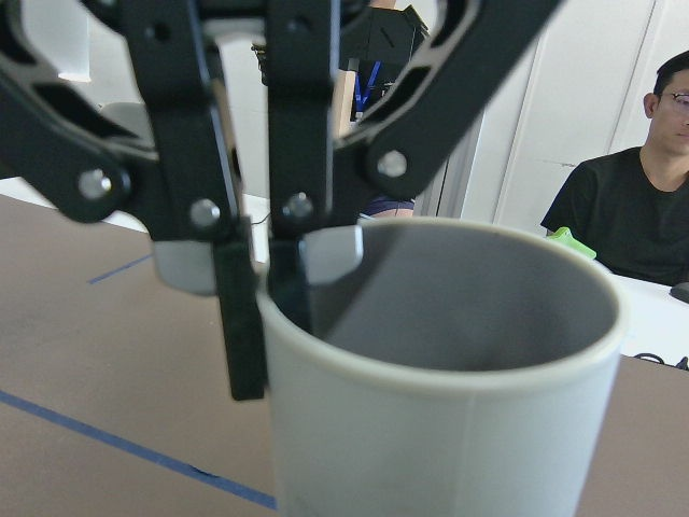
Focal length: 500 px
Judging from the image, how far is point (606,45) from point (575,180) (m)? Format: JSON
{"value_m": 1.116}

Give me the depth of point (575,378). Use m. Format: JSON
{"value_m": 0.092}

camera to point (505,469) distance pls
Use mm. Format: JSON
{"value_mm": 94}

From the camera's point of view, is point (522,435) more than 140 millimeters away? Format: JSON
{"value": false}

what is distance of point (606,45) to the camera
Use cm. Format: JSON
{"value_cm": 213.7}

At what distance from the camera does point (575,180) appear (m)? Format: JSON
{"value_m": 1.404}

